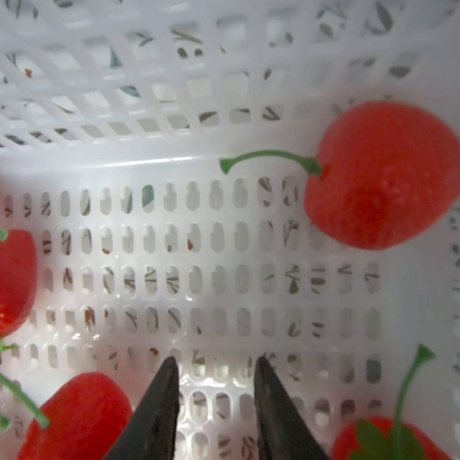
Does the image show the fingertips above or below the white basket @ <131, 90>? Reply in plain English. In the image, the fingertips are below the white basket @ <131, 90>.
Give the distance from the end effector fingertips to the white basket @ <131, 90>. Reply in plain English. About 9.3 cm.
